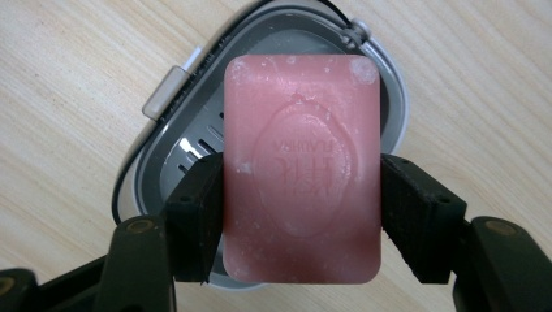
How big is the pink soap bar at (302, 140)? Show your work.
Actual span ~ 7.1 cm
Edges: (302, 56), (302, 282)
Apparent span = 282 - 56 = 226 px
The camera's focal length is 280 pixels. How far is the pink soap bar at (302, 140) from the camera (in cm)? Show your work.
Distance = focal length * actual span / apparent span = 280 * 7.1 / 226 = 8.8 cm
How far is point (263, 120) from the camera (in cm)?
8.7
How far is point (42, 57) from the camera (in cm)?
15.5
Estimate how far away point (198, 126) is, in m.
0.12
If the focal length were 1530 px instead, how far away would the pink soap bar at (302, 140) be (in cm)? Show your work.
Distance = focal length * actual span / apparent span = 1530 * 7.1 / 226 = 48.1 cm
